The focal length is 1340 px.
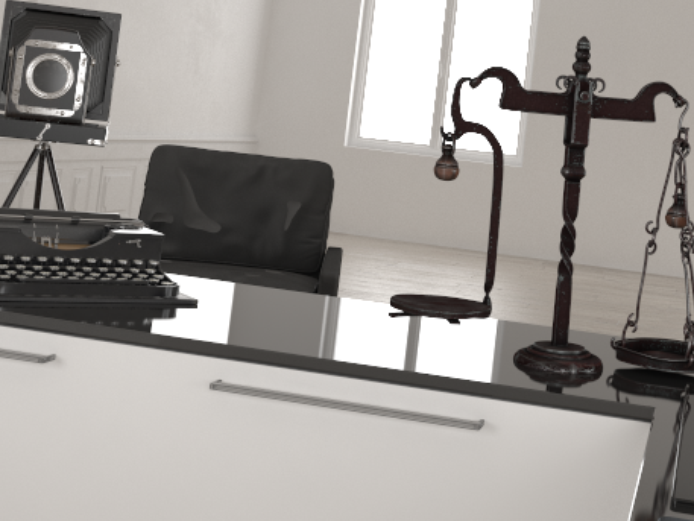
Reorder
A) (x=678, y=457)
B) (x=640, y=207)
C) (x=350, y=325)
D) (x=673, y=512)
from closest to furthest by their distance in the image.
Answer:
1. (x=673, y=512)
2. (x=678, y=457)
3. (x=350, y=325)
4. (x=640, y=207)

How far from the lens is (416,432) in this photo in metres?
1.85

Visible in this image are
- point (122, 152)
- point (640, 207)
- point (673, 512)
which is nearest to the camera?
point (673, 512)

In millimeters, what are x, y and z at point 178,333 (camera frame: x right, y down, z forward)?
(-232, 97, 1957)

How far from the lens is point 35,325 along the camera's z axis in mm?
1983

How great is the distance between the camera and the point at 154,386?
1.94m

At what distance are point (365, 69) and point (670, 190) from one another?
3170 mm

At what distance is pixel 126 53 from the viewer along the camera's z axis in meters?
10.2

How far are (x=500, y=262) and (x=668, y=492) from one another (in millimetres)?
10624

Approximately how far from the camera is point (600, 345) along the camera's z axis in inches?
87.1

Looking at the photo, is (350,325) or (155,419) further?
(350,325)

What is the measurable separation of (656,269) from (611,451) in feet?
35.5

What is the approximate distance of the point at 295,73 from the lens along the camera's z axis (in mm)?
13077

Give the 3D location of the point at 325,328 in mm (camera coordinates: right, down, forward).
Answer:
(-30, 101, 2112)

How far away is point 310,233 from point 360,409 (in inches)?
163

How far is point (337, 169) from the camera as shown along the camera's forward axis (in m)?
13.0

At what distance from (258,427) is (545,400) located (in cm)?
39

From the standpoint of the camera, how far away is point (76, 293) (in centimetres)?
214

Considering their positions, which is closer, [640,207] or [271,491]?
[271,491]

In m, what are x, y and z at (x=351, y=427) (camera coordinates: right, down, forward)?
(0.01, 0.22, 1.87)

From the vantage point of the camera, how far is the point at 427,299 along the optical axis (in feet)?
6.51

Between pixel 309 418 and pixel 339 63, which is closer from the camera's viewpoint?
pixel 309 418

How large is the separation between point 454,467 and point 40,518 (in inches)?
23.3
